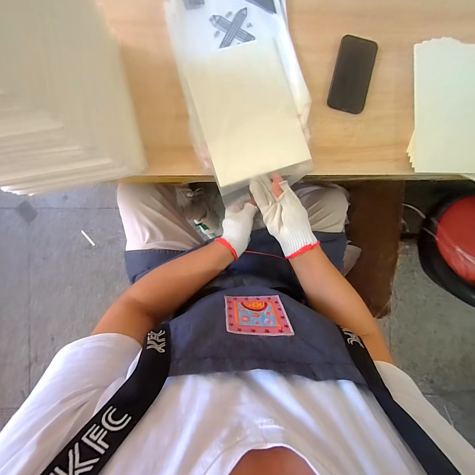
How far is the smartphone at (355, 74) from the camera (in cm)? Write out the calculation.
Edge pixels: (361, 37), (343, 112)
True span across the line of sight ~ 15.9 cm
Apparent span = sqrt((361 - 343)**2 + (112 - 37)**2) = 77 px
Focal length ~ 230 px
Distance from the camera = focal length * true span / apparent span = 230 * 15.9 / 77 = 47.5 cm
